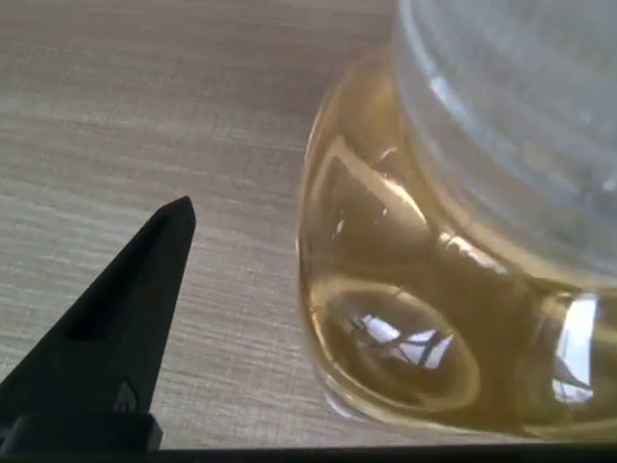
1. What depth would a depth sensor at the camera report for the amber-filled jar located at 429,296 (cm)? Roughly is fine.
19 centimetres.
2. How much distance separates the camera from the surface at 109,232 (cm)? Roughly is fine.
21 centimetres.
3. Tell me the distance from the viewpoint to the surface at 23,295. Give it in cm. Roughly is fine.
20 centimetres.
4. Compute the norm of the vector from the surface at 590,256 to the amber-filled jar located at 429,296. Give it in cm. Roughly is fine.
8 centimetres.
